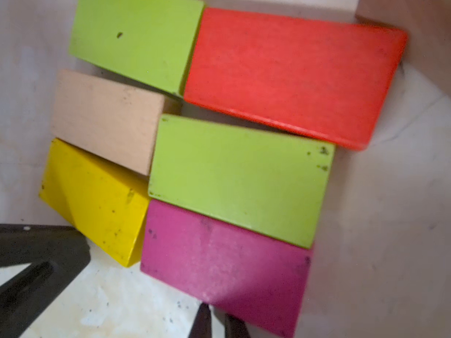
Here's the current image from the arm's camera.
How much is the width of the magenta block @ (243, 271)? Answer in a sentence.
The magenta block @ (243, 271) is approximately 28 millimeters in width.

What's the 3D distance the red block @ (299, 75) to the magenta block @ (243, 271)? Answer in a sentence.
distance from the red block @ (299, 75) to the magenta block @ (243, 271) is roughly 59 millimeters

